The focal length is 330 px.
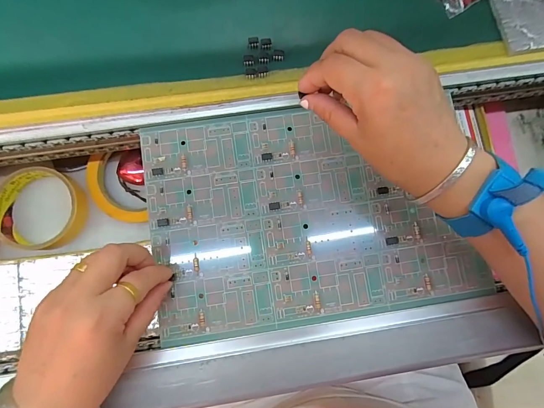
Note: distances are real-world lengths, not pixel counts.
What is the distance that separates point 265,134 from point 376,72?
0.408ft

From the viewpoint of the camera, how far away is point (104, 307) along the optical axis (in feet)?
0.663

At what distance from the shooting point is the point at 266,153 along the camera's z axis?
0.291m

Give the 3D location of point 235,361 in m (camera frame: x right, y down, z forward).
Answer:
(-0.029, 0.124, 0.260)

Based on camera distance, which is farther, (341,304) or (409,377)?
(409,377)

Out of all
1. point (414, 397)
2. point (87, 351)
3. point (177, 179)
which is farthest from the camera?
point (414, 397)

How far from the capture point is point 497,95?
344 mm

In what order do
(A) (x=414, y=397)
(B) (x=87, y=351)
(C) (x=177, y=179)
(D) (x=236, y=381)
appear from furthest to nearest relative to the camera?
1. (A) (x=414, y=397)
2. (C) (x=177, y=179)
3. (D) (x=236, y=381)
4. (B) (x=87, y=351)

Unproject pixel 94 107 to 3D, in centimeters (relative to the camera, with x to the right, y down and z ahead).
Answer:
(-15.2, -8.3, 28.3)

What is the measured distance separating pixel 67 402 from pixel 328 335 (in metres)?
0.181

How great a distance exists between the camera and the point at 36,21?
1.041ft

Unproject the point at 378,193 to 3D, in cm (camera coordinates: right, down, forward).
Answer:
(9.4, -0.9, 29.2)

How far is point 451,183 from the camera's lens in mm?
209

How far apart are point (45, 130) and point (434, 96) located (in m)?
0.305

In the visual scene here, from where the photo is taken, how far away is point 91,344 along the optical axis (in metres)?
0.194

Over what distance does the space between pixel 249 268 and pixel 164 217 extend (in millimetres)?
85

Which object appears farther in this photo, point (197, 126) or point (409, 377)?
point (409, 377)

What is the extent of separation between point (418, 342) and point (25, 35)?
451mm

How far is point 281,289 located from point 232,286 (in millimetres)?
41

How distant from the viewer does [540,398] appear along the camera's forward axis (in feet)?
1.553

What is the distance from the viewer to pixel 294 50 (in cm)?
29.1

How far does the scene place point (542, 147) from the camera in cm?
41.5

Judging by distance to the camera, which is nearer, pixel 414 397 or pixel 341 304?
pixel 341 304
